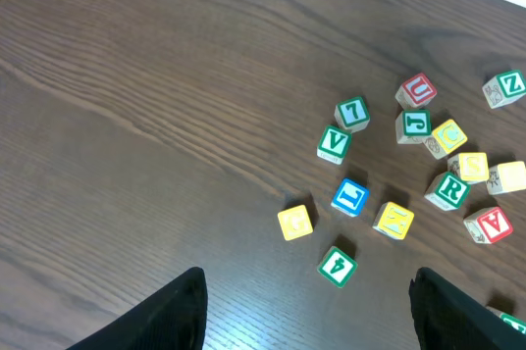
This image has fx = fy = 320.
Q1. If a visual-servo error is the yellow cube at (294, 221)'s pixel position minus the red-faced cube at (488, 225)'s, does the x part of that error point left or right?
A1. left

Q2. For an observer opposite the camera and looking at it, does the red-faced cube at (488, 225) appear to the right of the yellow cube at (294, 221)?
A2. no

